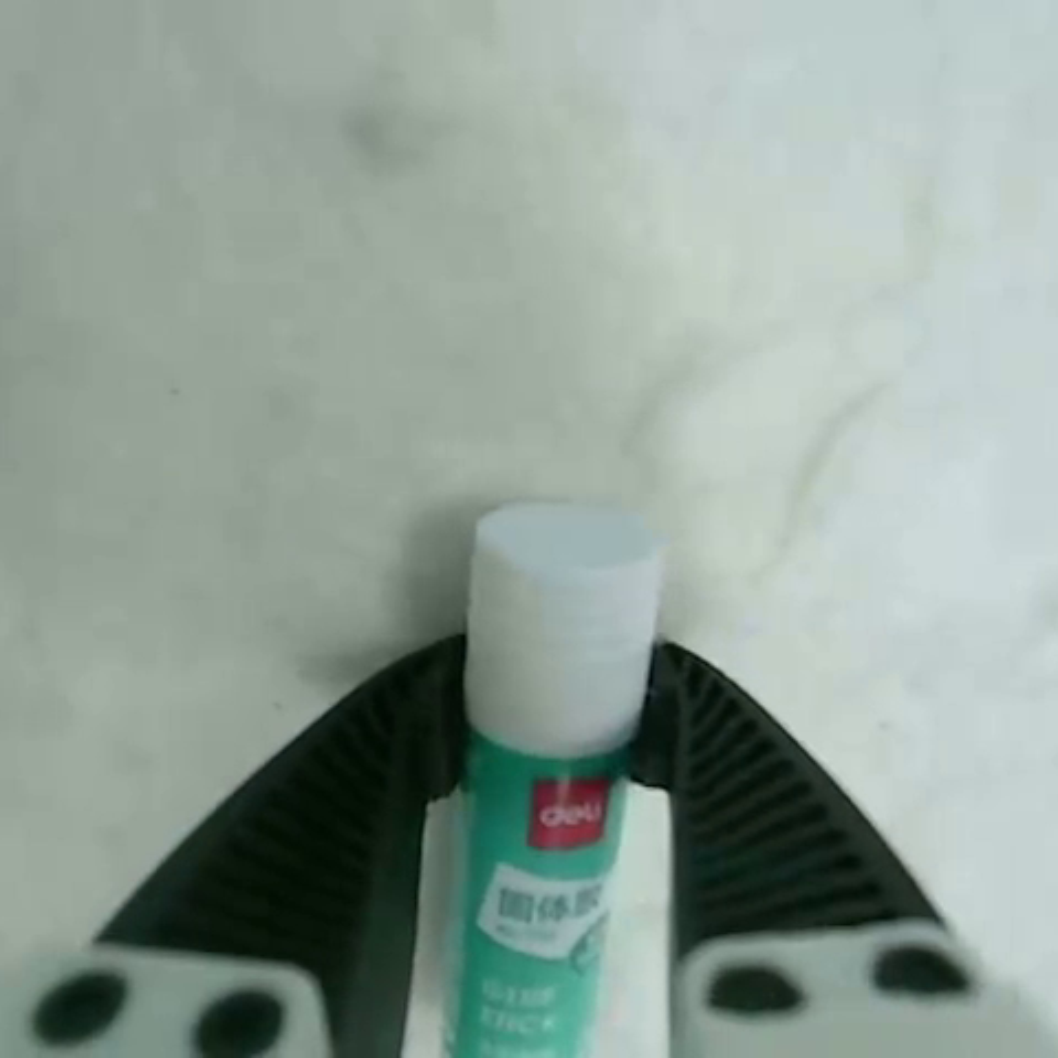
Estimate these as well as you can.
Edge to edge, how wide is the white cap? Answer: Something like 23 mm.
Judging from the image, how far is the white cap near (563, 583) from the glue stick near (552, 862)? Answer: Looks like 36 mm.
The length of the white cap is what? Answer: It measures roughly 32 mm.
